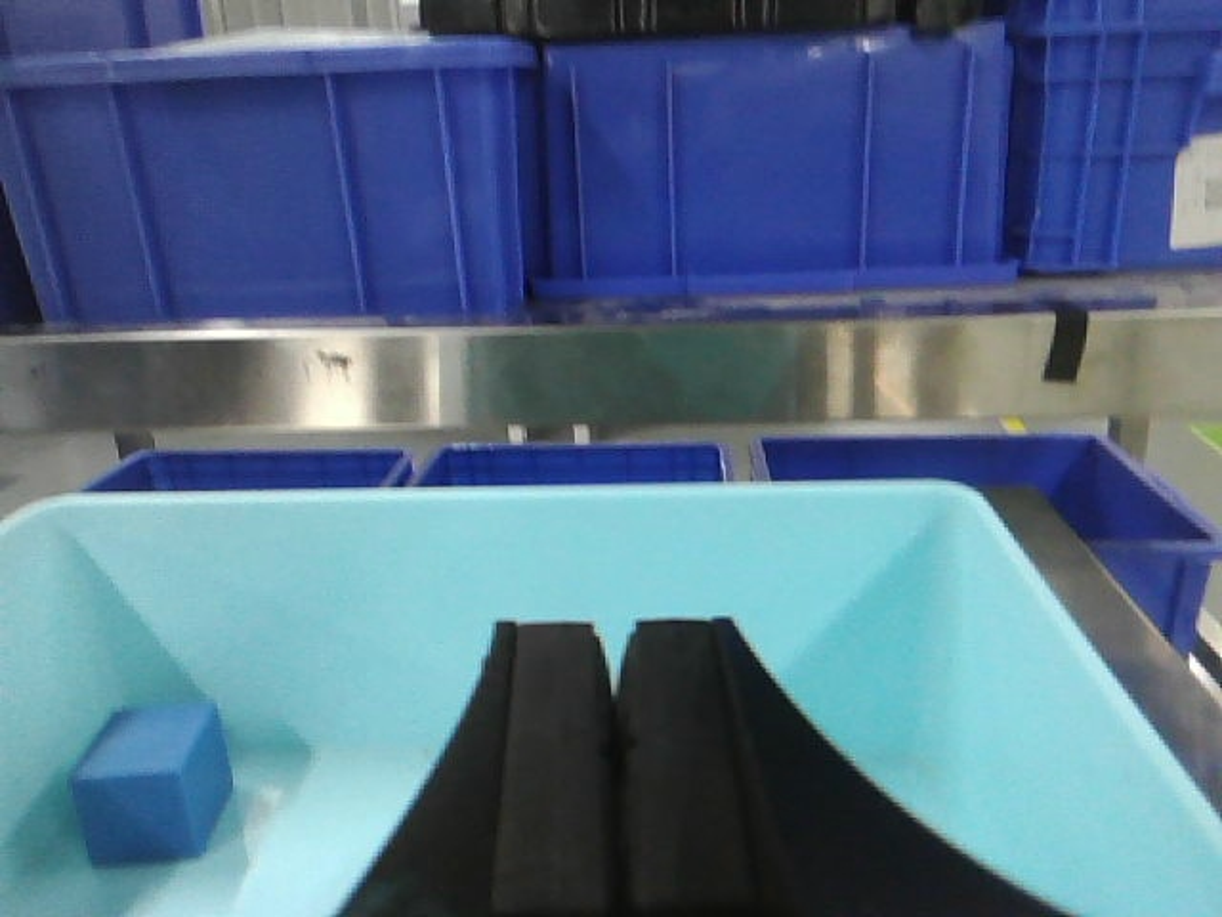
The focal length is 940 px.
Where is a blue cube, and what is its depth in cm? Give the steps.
Location: (155, 778)
Endpoints: (74, 793), (231, 774)
Span in the image = √((231 − 74)² + (793 − 774)²) = 158 px
Actual span ≈ 4.9 cm
Depth = focal length × actual span ÷ span in the image = 940 × 4.9 ÷ 158 = 29.2 cm
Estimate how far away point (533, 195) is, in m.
0.682
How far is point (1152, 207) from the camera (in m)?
0.686
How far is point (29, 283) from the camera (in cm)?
68.3
